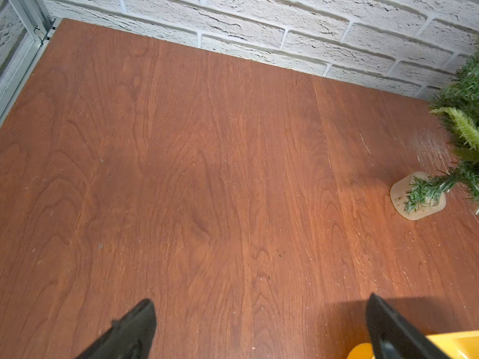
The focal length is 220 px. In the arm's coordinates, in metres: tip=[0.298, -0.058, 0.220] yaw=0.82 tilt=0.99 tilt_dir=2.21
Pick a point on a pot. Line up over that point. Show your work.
Pot: pixel (398, 192)
Spot straight below the gripper: (220, 306)
Gap right in the picture: about 0.316 m
Gap up in the picture: about 0.176 m
Picture right, in the arm's axes = (cos(yaw), sin(yaw)) = (cos(0.82), sin(0.82)) = (0.682, 0.731)
Picture up, in the arm's axes = (-sin(yaw), cos(yaw)) = (-0.731, 0.682)
Move = gap right * picture right + gap up * picture up = 0.316 * (0.682, 0.731) + 0.176 * (-0.731, 0.682) = (0.087, 0.351) m
New position = tip + move = (0.298, -0.058) + (0.087, 0.351) = (0.385, 0.293) m
Distance to move = sqrt(0.087^2 + 0.351^2) = 0.362 m
Already lined up (within 0.02 m)? 0.362 >= 0.02, so no
